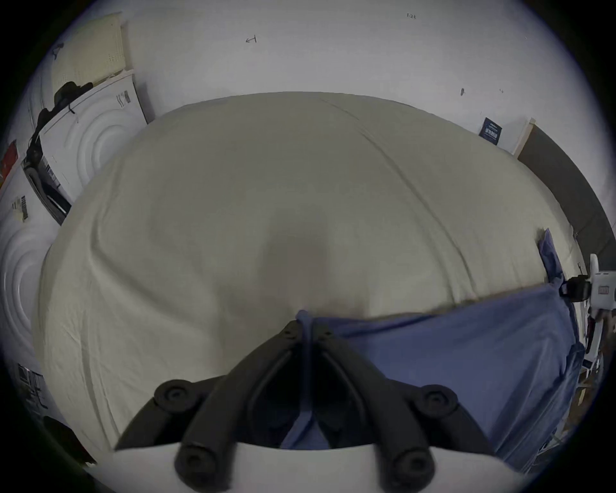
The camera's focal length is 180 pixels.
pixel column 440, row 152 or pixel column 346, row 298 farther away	Pixel column 440, row 152.
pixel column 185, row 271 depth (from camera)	128 mm.
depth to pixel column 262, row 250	140 mm.
